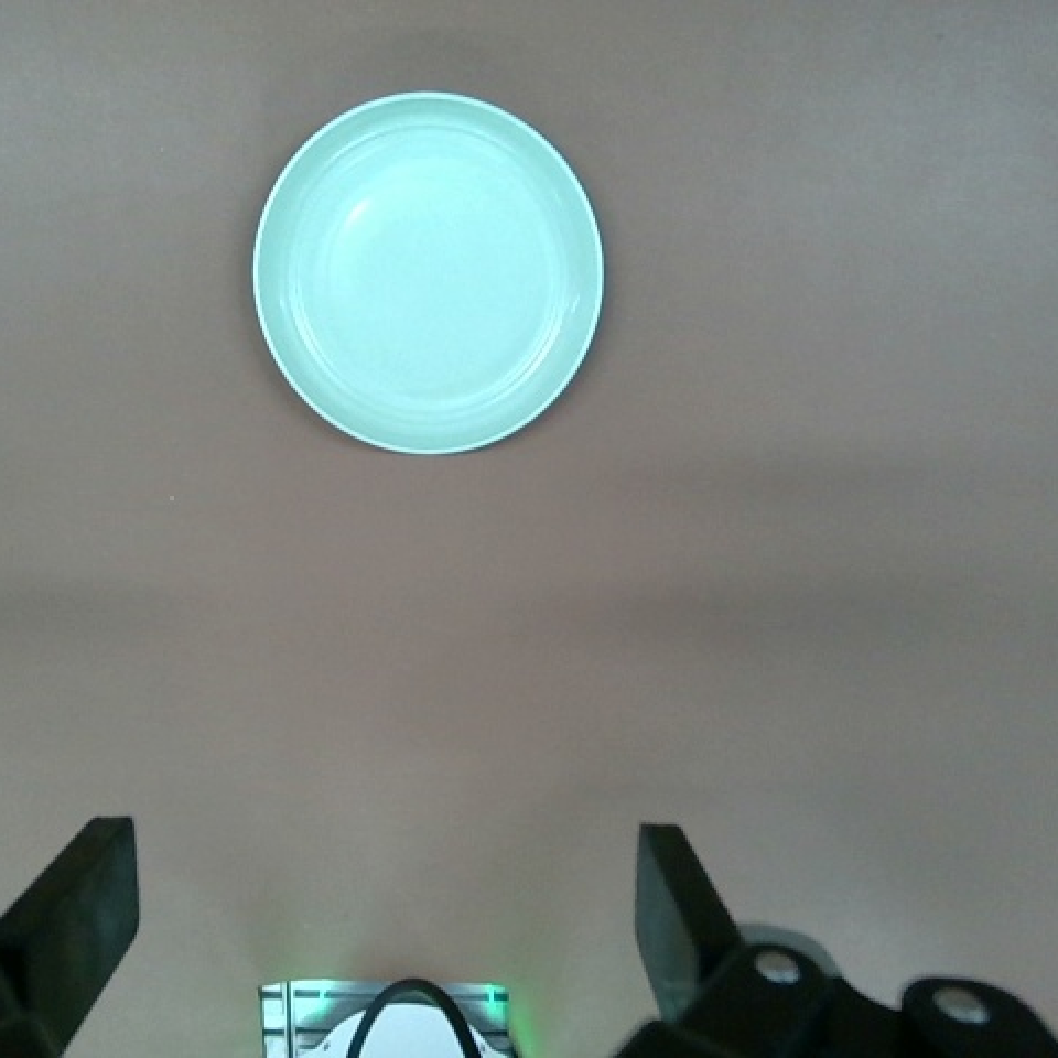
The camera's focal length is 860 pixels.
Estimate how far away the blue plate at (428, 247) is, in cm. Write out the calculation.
Physical size ≈ 19.9 cm
Edge pixels: (428, 93), (428, 452)
Apparent size = 452 - 93 = 359 px
Distance = focal length * physical size / apparent size = 860 * 19.9 / 359 = 47.7 cm
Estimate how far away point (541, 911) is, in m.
0.649
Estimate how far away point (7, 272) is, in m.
0.503
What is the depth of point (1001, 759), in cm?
61.5
